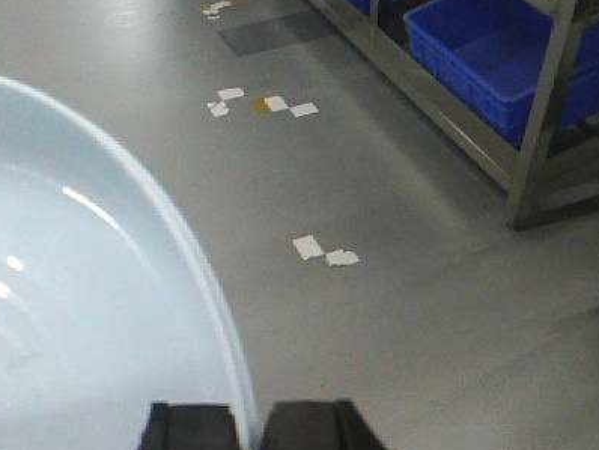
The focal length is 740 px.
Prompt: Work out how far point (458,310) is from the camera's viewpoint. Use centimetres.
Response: Approximately 149.0 centimetres.

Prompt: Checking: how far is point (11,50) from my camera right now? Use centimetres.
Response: The depth is 222.0 centimetres.

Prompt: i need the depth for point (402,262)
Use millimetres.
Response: Looks like 1587 millimetres.

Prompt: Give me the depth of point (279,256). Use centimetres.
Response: The depth is 159.3 centimetres.

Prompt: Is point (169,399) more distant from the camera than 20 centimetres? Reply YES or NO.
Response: NO.

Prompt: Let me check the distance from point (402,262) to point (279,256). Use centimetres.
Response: Approximately 26.0 centimetres.

